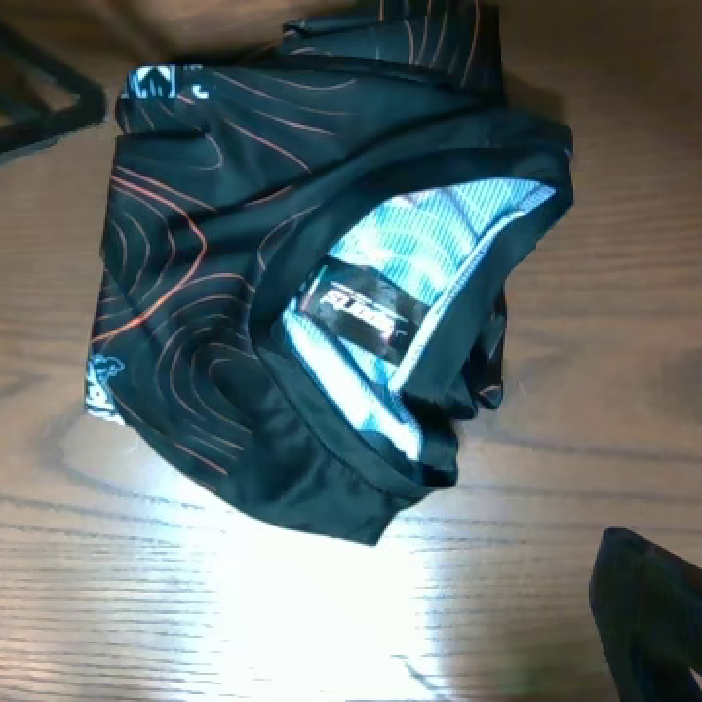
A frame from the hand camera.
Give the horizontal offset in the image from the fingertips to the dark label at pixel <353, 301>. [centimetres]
right 3.3 cm
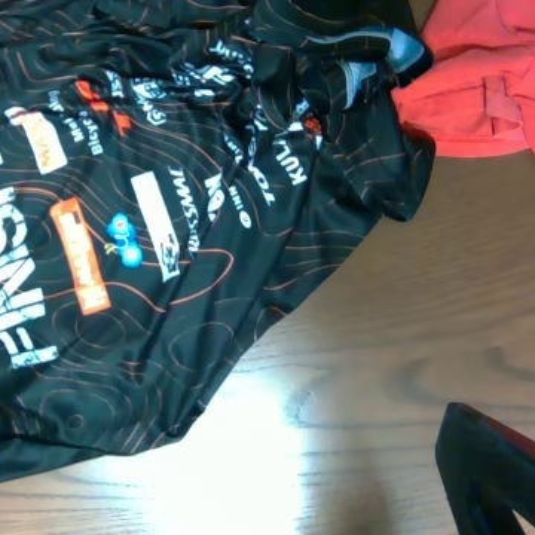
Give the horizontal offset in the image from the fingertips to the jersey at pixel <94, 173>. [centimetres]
left 9.2 cm
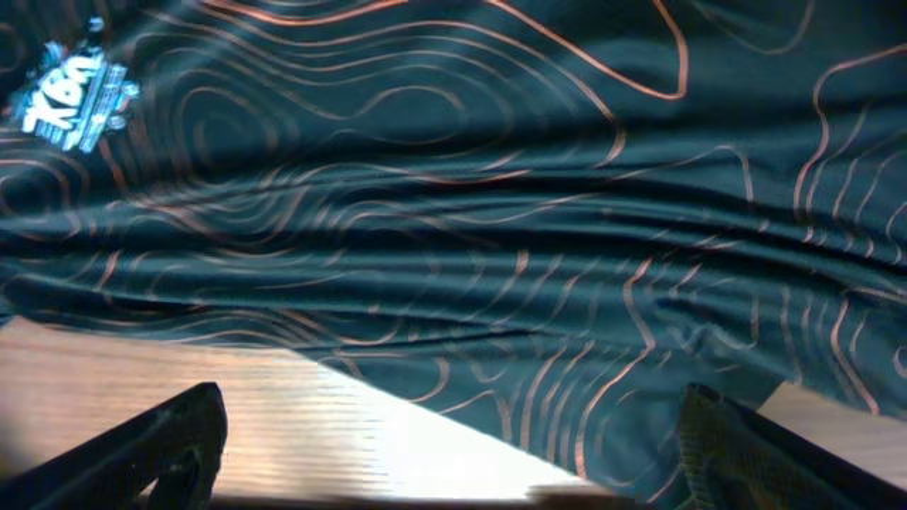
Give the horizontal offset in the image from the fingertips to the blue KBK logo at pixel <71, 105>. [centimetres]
left 21.5 cm
